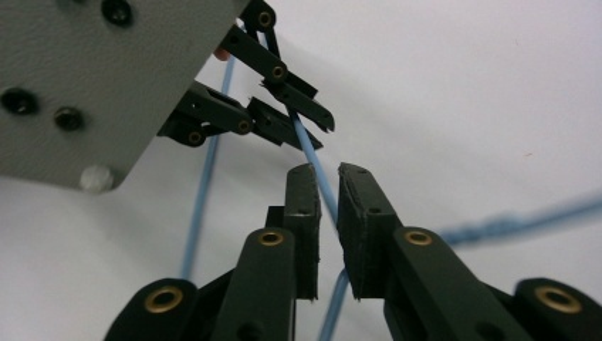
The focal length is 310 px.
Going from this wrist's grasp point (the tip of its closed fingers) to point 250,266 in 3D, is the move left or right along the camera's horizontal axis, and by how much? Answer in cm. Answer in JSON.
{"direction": "left", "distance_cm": 1.9}

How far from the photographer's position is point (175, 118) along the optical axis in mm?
125

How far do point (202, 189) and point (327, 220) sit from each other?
7.7cm

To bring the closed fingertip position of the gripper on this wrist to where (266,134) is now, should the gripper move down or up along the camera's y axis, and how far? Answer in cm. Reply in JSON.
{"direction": "up", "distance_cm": 2.4}

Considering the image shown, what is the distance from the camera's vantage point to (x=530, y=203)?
18.3 centimetres

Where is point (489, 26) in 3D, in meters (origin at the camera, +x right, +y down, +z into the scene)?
(0.160, -0.122, 0.260)

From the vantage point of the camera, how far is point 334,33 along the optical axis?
0.256 m

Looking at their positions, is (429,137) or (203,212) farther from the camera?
(429,137)

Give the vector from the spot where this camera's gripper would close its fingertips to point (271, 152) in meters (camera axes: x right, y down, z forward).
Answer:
(-0.027, -0.018, 0.088)

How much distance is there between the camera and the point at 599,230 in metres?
0.174

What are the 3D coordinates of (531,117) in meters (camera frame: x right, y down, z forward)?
(0.161, -0.037, 0.214)

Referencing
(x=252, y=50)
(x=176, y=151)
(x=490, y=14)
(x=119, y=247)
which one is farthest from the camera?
(x=490, y=14)

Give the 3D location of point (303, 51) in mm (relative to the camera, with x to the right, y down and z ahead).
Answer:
(2, -94, 245)

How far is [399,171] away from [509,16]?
0.636 feet

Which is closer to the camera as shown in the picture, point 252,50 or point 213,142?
point 252,50

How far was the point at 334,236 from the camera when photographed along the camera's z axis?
17.4cm

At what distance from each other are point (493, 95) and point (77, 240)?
0.939ft

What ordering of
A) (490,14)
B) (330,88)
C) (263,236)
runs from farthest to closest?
1. (490,14)
2. (330,88)
3. (263,236)

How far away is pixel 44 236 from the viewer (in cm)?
17.3

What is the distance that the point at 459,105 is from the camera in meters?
0.219

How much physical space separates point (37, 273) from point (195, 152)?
10.4 cm

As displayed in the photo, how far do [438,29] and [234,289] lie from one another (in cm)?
27.8

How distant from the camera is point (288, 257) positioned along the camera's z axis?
63 millimetres

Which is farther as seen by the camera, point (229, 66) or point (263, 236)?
point (229, 66)

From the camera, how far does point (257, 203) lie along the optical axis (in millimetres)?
183

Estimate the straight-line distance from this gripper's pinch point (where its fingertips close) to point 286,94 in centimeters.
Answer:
5.5

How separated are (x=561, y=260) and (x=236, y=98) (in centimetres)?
22.0
